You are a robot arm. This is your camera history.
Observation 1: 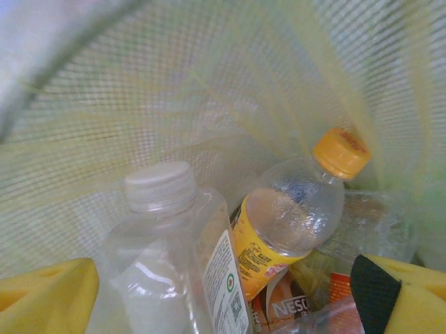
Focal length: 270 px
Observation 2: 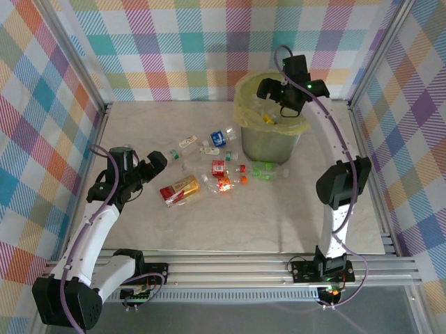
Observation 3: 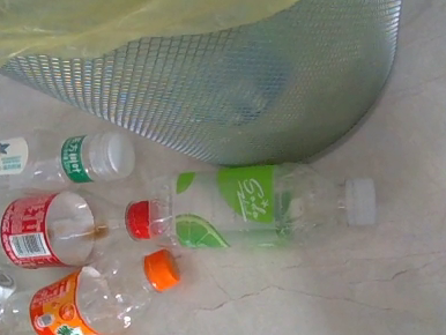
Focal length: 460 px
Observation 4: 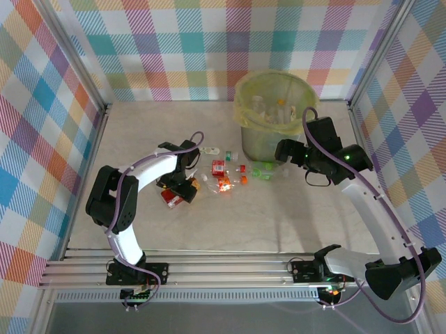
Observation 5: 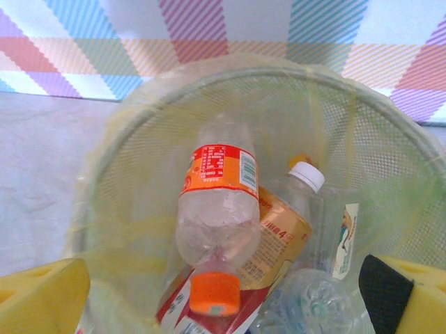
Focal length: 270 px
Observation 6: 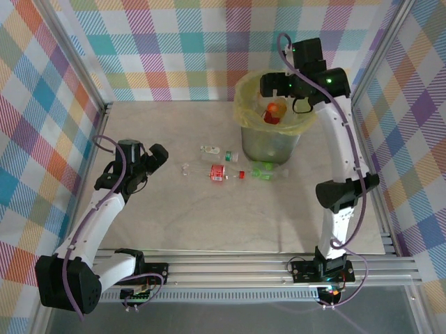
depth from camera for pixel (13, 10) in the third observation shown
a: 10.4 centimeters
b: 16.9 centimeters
a: 10.4 centimeters
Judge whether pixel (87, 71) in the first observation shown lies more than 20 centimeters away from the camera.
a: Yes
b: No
b: No
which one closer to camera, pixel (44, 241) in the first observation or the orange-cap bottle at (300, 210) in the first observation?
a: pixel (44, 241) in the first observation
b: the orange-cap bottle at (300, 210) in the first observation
a: pixel (44, 241) in the first observation
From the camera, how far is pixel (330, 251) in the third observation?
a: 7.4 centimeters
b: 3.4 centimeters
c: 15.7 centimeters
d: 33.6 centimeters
d: 33.6 centimeters
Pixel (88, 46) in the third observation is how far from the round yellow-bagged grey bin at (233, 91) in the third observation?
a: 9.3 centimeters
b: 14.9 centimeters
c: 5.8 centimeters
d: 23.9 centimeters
a: 9.3 centimeters
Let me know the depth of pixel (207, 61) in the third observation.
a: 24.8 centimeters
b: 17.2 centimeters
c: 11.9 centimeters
b: 17.2 centimeters
